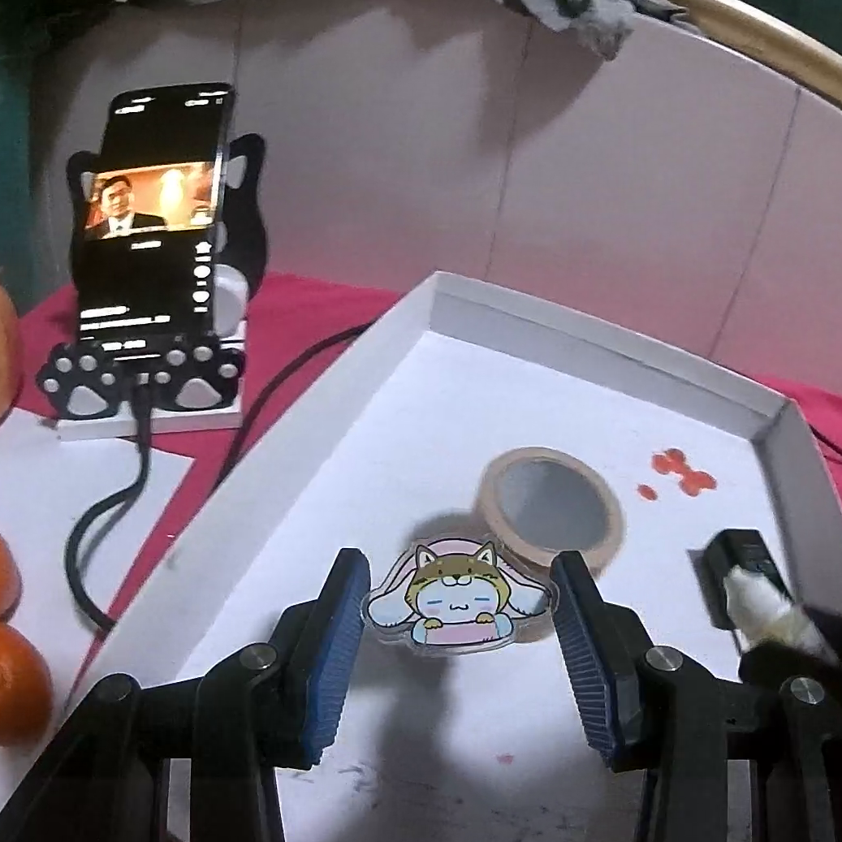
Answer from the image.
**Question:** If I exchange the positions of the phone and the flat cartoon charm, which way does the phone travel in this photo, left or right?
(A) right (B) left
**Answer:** (A) right

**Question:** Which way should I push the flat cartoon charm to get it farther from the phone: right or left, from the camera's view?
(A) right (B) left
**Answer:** (A) right

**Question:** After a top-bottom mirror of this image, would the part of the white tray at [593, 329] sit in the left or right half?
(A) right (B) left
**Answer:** (A) right

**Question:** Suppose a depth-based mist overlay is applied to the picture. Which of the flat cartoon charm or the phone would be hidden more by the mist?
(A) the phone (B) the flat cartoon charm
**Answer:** (A) the phone

